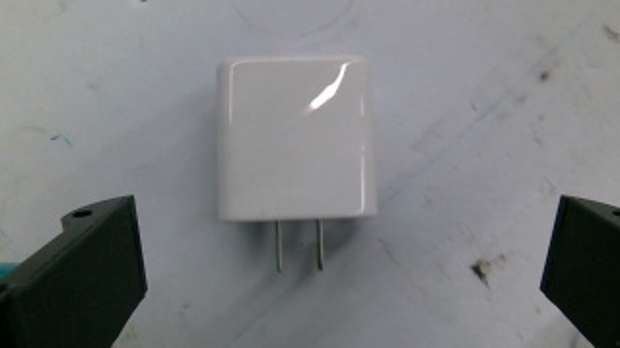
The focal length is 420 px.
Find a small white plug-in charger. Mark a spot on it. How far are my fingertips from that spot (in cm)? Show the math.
Where the fingertips would meet: at (341, 234), depth: about 11.4 cm
Small white plug-in charger: at (294, 105), depth: about 11.7 cm
Forward = object depth - fingertip depth = 11.7 - 11.4 = 0.3 cm
Right of the fingertips: about -1.3 cm
Down from the fingertips: about -3.5 cm
Distance = sqrt(forward^2 + right^2 + down^2) = sqrt(0.3^2 + (-1.3)^2 + (-3.5)^2) = 3.7 cm
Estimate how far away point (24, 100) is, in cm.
14.5
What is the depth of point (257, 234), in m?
0.146
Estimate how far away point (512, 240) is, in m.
0.151
